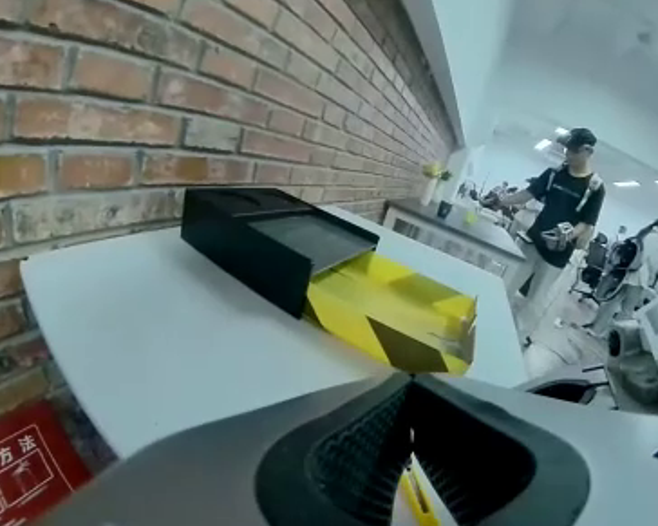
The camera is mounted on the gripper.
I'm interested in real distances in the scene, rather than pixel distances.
Operator: How far is the point at (241,20) to the point at (631,84)? Write numbers in words.
Robot: three hundred ninety-four centimetres
Operator: How far is the point at (628,147) to the point at (434,309)? Write numbers in words.
Robot: three hundred sixty-six centimetres
Operator: How far is the point at (584,396) to the point at (451,192)? Write numbers in words.
Robot: three hundred twenty-two centimetres
